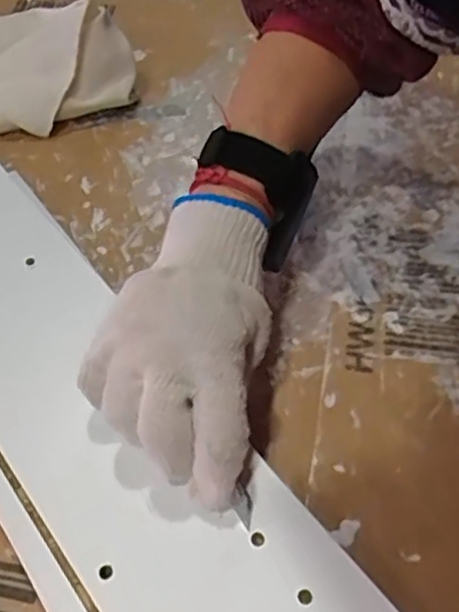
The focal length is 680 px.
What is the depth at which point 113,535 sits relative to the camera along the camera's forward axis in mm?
324

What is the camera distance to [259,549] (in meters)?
0.321

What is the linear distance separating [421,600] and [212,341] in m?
0.157

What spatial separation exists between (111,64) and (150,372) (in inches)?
11.98

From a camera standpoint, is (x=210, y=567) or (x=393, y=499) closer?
(x=210, y=567)

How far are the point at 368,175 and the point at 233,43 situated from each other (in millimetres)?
195

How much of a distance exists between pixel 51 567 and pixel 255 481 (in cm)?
10.4

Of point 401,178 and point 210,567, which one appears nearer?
point 210,567

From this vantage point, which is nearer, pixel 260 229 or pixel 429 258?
pixel 260 229

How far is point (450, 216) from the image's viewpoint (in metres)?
0.468

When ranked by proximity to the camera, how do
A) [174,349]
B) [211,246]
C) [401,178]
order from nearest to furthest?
[174,349], [211,246], [401,178]

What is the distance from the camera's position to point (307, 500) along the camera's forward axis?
1.179ft

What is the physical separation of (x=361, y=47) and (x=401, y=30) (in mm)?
26

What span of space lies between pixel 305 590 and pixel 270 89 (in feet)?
0.828

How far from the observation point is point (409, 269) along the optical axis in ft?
1.456

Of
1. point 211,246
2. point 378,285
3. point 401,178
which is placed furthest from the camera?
point 401,178

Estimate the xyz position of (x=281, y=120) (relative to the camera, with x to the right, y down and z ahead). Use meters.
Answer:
(0.028, -0.100, 0.362)

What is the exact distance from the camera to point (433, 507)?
0.352 m

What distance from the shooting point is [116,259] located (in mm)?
455

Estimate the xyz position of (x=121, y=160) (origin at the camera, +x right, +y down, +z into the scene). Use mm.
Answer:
(-83, -112, 511)

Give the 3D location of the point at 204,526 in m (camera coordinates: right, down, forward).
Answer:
(-0.012, 0.104, 0.326)

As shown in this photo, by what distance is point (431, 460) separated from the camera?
36.8 centimetres

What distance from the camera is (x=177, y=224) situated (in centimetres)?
36.2
